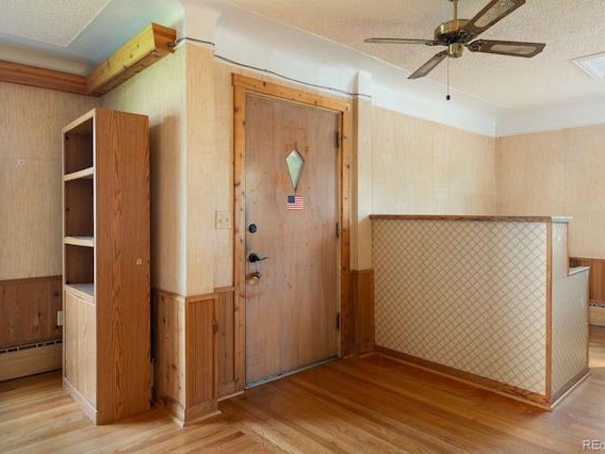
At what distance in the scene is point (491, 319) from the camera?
308 centimetres

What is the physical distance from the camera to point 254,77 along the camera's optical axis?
3.12 meters

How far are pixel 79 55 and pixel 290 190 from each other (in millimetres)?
1993

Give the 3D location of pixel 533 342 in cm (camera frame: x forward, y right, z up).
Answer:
(285, 163, -81)

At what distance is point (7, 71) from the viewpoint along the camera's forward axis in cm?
318

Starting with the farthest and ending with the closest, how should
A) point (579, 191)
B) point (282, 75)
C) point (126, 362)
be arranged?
point (579, 191), point (282, 75), point (126, 362)

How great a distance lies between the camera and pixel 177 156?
2.69 meters

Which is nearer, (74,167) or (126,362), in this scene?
(126,362)

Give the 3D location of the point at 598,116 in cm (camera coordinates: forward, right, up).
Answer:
(488, 357, 133)

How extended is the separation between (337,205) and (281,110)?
0.98m

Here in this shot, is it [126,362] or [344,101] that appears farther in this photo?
[344,101]

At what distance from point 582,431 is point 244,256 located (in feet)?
8.02

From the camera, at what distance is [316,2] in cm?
253

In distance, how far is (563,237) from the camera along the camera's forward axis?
290 centimetres

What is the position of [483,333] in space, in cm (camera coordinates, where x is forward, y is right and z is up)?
(314, 139, -82)

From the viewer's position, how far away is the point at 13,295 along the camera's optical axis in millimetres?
3321

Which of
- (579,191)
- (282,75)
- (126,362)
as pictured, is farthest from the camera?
(579,191)

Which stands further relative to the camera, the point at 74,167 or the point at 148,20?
the point at 74,167

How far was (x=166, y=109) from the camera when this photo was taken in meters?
2.78

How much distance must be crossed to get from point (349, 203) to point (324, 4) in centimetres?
175

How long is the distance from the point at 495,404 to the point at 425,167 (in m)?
2.70

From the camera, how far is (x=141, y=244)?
277cm

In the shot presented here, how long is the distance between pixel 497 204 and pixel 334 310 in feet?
11.2
